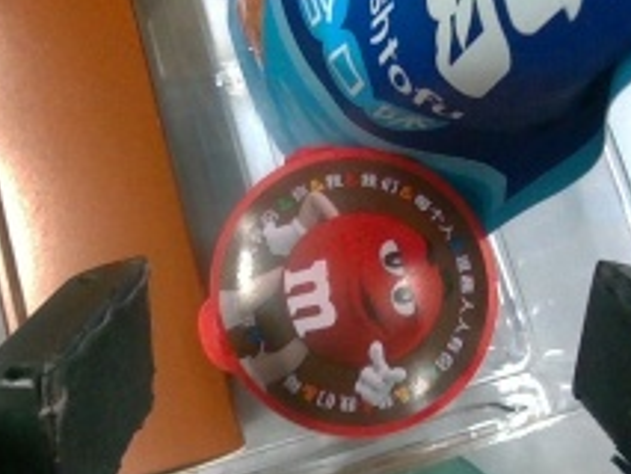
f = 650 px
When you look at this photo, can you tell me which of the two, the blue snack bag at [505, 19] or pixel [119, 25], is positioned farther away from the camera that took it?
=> pixel [119, 25]
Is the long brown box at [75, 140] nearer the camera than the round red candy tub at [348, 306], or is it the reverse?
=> the round red candy tub
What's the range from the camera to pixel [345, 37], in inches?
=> roughly 4.7 inches
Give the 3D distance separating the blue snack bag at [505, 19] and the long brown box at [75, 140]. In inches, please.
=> roughly 4.4 inches
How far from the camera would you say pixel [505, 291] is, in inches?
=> roughly 9.0 inches
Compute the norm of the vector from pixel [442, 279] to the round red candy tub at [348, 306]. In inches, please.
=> roughly 0.8 inches
